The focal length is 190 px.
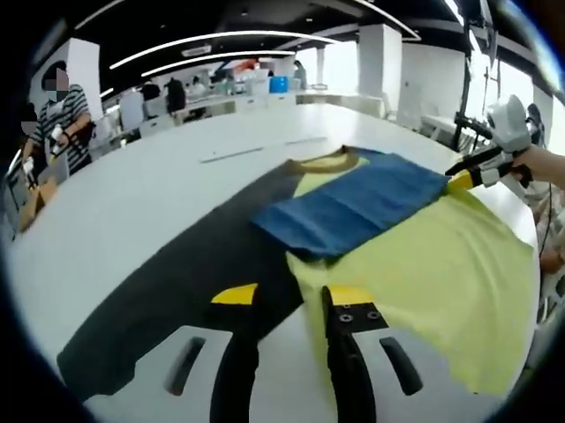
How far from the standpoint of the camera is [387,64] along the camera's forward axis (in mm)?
2568

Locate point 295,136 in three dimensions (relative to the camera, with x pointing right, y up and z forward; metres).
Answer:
(0.011, 0.174, 0.429)

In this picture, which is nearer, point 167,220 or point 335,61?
point 167,220

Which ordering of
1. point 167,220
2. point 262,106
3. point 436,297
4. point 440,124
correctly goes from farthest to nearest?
point 262,106
point 440,124
point 167,220
point 436,297

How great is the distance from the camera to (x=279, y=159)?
322 millimetres

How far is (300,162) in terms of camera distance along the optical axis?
0.988 ft

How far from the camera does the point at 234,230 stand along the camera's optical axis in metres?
0.18

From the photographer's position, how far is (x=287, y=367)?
88mm

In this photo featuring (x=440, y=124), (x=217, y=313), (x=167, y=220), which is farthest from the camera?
(x=440, y=124)

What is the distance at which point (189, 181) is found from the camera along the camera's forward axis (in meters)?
0.27

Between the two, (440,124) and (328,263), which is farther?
(440,124)

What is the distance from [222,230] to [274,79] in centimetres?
246.7

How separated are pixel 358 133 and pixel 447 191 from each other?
1.001 feet

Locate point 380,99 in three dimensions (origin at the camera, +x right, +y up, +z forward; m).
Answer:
(1.550, 1.894, 2.576)

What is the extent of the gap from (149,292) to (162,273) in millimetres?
23

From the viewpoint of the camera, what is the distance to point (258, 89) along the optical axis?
6.362 feet

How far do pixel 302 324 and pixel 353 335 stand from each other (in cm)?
6.0

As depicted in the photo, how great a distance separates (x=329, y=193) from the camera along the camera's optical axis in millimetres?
216

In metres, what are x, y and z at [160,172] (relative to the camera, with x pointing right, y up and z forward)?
(-0.264, 0.073, 0.308)

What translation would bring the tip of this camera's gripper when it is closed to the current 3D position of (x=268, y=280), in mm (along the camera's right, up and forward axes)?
(-14, -6, 13)

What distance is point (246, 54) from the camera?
170.35 inches

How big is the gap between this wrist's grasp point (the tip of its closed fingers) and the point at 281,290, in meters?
0.01

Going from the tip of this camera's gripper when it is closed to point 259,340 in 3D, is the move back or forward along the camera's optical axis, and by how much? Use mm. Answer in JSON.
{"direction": "back", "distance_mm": 23}

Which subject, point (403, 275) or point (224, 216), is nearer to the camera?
point (403, 275)

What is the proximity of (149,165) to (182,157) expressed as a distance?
3.76 inches

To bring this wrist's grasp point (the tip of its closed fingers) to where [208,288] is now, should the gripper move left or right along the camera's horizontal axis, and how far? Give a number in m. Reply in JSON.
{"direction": "left", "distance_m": 0.062}

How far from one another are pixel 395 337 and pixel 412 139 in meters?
0.61
